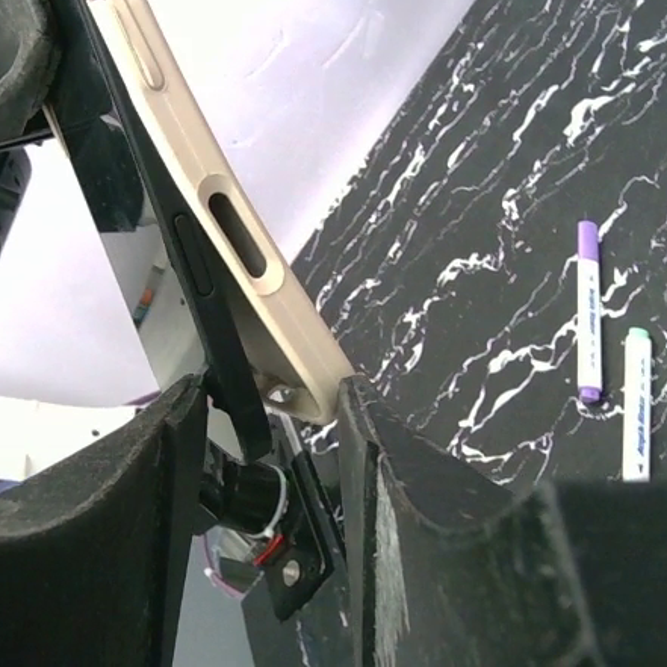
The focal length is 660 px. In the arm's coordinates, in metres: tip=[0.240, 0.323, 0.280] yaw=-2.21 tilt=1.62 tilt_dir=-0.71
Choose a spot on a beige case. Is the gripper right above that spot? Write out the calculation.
Beige case: pixel (300, 363)
Spot straight below the gripper: (269, 388)
Gap right in the image ≈ 0.016 m
Gap up in the image ≈ -0.005 m (measured parallel to the ground, though from here the point appears above the landing spot)
Image right, in the arm's axes = (cos(yaw), sin(yaw)) = (cos(-2.21), sin(-2.21)) = (-0.597, -0.803)
Image up, in the arm's axes = (-sin(yaw), cos(yaw)) = (0.803, -0.597)
Move = gap right × image right + gap up × image up = 0.016 × (-0.597, -0.803) + (-0.005) × (0.803, -0.597) = (-0.014, -0.010) m
New position = tip + move = (0.240, 0.323) + (-0.014, -0.010) = (0.226, 0.313) m
Distance to move = √((-0.014)² + (-0.010)²) = 0.017 m
Lined up (within 0.02 m)? 0.017 < 0.02, so yes
